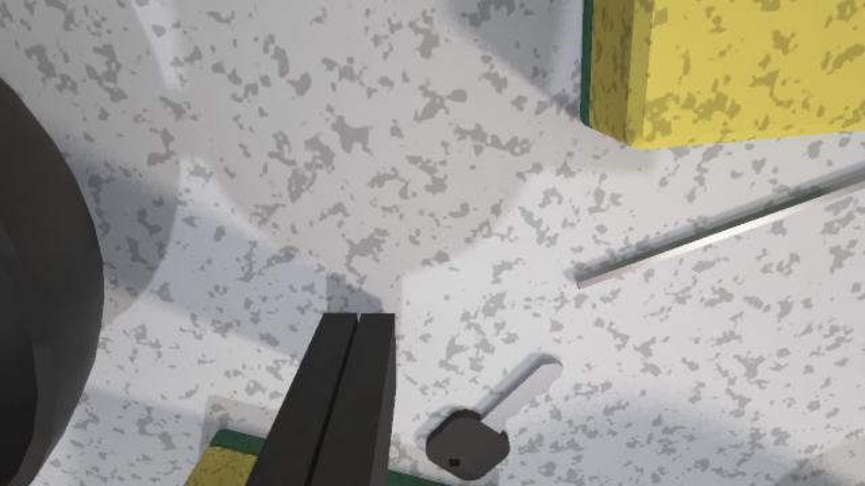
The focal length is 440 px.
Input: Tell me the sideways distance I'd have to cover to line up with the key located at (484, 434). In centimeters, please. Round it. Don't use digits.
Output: Right four centimetres.
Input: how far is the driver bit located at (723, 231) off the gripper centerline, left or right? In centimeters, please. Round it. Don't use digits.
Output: Right nine centimetres.
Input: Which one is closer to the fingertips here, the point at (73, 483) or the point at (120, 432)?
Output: The point at (120, 432).
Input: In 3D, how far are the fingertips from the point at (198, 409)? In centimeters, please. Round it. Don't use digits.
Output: Six centimetres.
